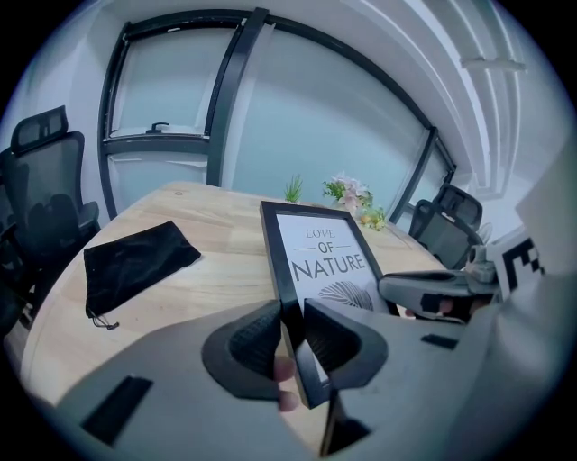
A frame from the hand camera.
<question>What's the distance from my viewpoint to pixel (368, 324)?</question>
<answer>approx. 0.059 m</answer>
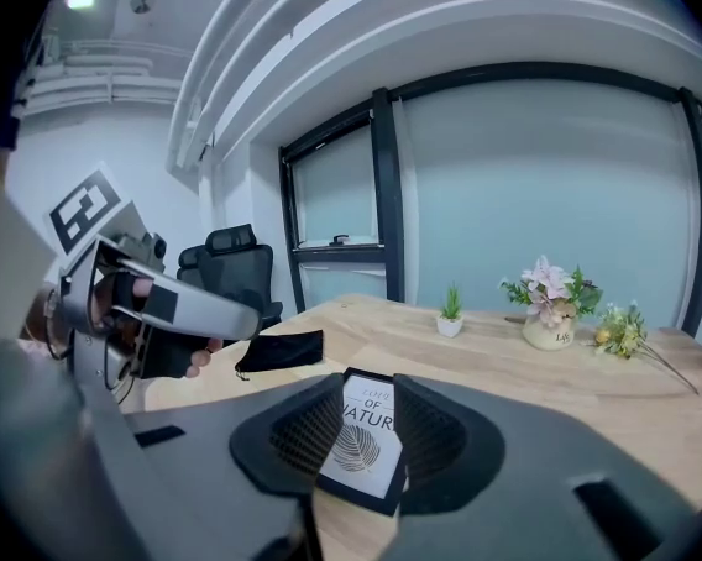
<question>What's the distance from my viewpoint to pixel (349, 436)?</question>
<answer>approx. 0.199 m</answer>
